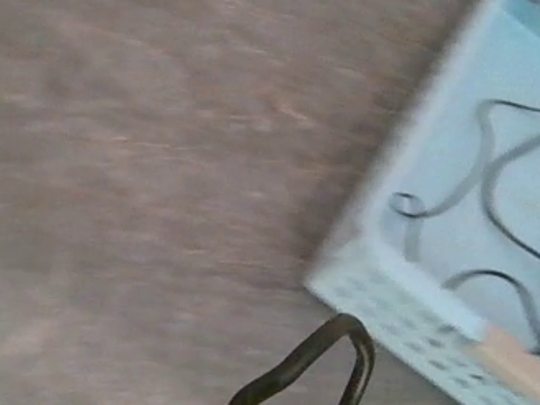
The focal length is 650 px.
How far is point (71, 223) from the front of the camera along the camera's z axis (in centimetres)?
30.1

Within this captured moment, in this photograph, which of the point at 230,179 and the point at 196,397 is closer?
the point at 196,397

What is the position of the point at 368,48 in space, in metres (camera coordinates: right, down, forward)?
(0.061, -0.096, 0.412)

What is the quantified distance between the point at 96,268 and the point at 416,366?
0.17 metres

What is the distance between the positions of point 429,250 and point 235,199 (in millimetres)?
112

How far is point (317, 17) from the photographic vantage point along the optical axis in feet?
1.34

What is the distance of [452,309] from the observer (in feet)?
0.84

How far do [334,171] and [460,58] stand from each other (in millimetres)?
91

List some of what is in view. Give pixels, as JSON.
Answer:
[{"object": "black cable", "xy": [302, 354]}]

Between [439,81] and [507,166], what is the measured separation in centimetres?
12.9

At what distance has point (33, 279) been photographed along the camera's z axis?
28.5 centimetres

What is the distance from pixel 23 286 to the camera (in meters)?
0.28

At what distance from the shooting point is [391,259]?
0.837 feet

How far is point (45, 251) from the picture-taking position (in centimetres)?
29.1

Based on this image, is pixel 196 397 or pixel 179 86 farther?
pixel 179 86

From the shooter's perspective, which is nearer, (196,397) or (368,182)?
(196,397)

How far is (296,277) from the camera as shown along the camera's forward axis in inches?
13.09

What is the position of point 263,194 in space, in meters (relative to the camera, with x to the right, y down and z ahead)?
(-0.004, -0.004, 0.345)
